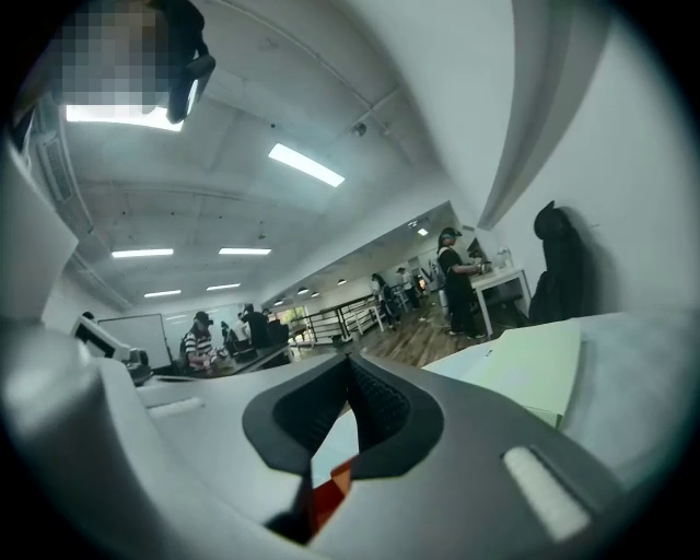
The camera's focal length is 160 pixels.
Input: closer one? the point at (468, 365) / the point at (387, 221)
Output: point at (468, 365)
Input: depth of the point at (404, 147)
Give it in centimetres.
Output: 227
Input: How far is the point at (261, 135) from where the picture was taken? Give it in centimetres.
Output: 163
Input: Is the point at (369, 201) less than 850cm from the camera? (yes/no)
Output: Yes
